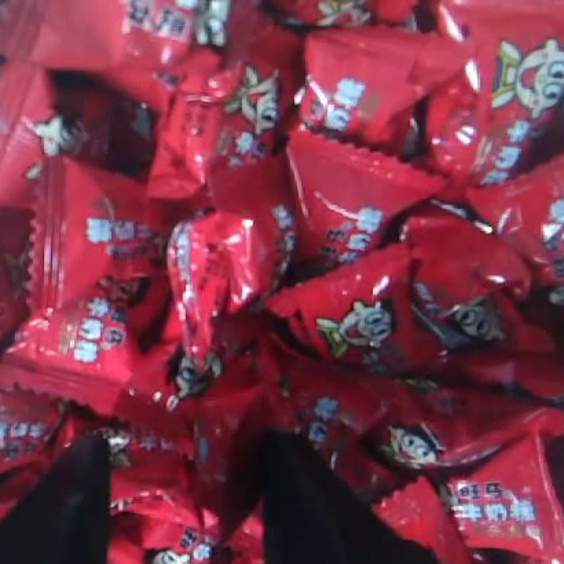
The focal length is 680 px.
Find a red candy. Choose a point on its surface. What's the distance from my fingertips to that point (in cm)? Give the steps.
Where the fingertips would meet: at (187, 481), depth ≈ 12.0 cm
Red candy: at (345, 219), depth ≈ 12.7 cm
Ahead = object depth - fingertip depth = 12.7 - 12.0 = 0.7 cm
Right of the fingertips ≈ 3.0 cm
Down from the fingertips ≈ -4.7 cm
Total distance = sqrt(ahead^2 + right^2 + down^2) = sqrt(0.7^2 + 3.0^2 + (-4.7)^2) = 5.6 cm
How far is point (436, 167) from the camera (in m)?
0.13
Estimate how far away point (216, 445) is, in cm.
12.0
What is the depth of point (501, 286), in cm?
12.9
